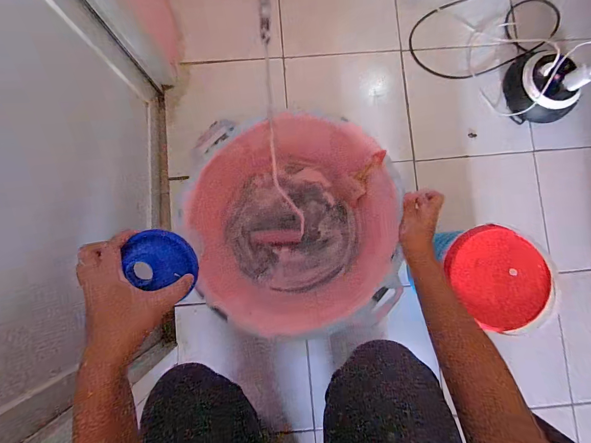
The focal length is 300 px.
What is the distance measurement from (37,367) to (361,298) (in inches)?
22.69

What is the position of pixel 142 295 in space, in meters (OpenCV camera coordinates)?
(-0.170, 0.082, 0.331)

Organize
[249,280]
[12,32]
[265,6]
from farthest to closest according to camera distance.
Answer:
1. [249,280]
2. [265,6]
3. [12,32]

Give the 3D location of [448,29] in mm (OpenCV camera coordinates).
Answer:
(403, -505, 783)

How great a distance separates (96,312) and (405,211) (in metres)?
0.482

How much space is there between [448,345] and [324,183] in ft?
1.380

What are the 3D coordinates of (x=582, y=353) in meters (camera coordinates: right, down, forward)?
(0.697, 0.321, 0.723)

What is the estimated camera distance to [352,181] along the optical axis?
0.659 metres

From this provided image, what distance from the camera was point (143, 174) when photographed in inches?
26.21

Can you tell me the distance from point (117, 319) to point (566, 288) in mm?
961

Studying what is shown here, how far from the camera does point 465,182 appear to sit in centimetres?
76.5

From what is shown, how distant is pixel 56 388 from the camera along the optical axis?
371mm

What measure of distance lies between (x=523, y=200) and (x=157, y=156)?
0.923 meters

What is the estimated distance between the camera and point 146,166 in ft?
2.244

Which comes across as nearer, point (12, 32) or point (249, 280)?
point (12, 32)

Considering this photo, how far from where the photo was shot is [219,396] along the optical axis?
0.467 meters

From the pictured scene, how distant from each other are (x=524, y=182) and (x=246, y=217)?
0.697 metres

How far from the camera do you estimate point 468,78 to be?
74.7cm

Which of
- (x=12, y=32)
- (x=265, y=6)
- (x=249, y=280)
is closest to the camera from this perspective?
(x=12, y=32)

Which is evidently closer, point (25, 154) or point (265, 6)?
point (25, 154)

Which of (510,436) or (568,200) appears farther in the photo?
(568,200)

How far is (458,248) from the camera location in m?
0.531

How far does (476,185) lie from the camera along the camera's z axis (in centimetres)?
74.8
